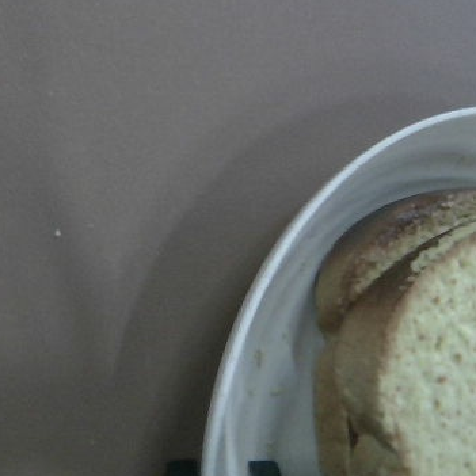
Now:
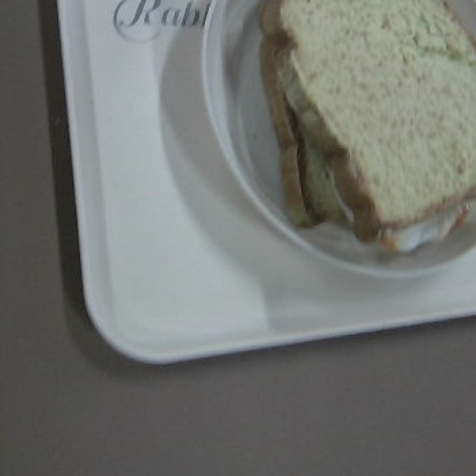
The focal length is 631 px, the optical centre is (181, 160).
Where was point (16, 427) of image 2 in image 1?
out of view
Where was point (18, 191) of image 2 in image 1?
out of view
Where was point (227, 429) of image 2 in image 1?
out of view
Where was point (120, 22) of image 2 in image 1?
out of view
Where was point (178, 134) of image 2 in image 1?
out of view
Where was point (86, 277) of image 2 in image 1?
out of view
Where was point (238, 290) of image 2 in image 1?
out of view
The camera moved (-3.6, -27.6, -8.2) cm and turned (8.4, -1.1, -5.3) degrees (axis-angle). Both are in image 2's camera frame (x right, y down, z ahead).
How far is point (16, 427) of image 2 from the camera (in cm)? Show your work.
Match in image 1: out of view, so can't triangulate
Estimated depth ≈ 26.1 cm
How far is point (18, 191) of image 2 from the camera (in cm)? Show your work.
Match in image 1: out of view, so can't triangulate
Estimated depth ≈ 28.2 cm
